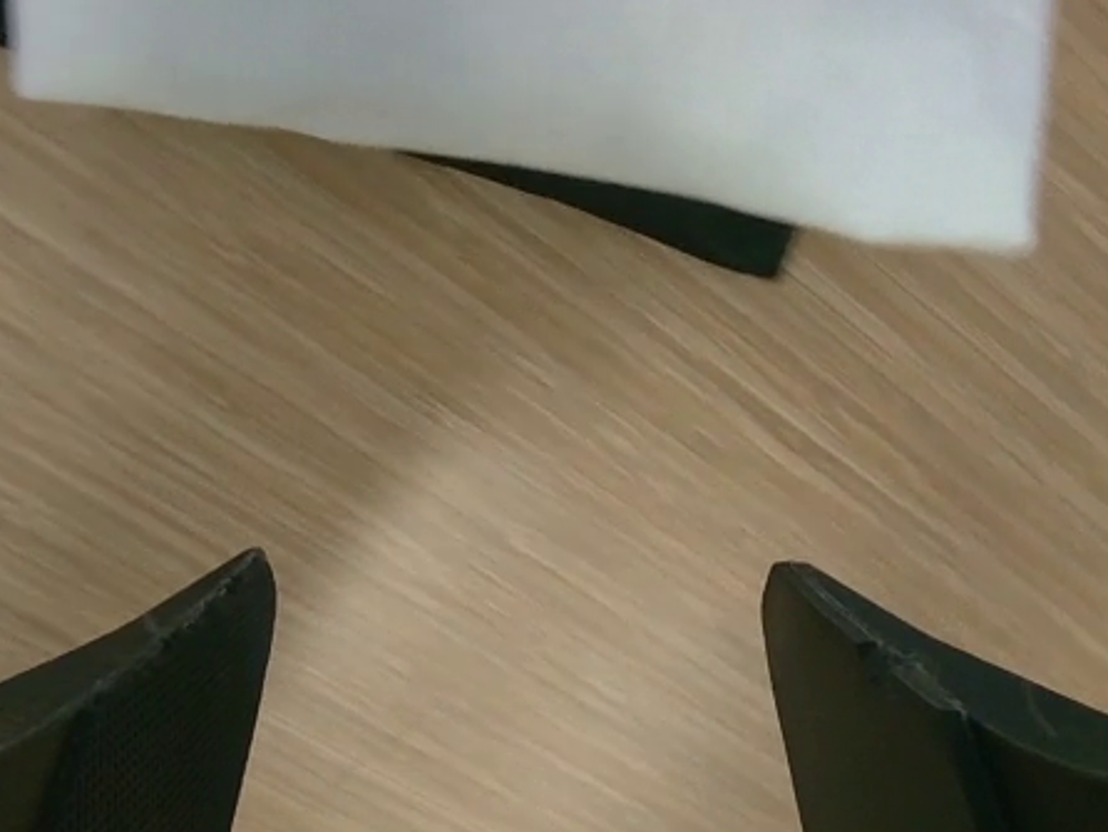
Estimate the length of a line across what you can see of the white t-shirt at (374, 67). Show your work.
Physical span ≈ 22.7 cm
Opposite edges: (13, 67), (1047, 67)
Span in the image = 1047 - 13 = 1034 px
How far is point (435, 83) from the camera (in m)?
0.196
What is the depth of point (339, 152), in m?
0.249
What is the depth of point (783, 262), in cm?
26.3
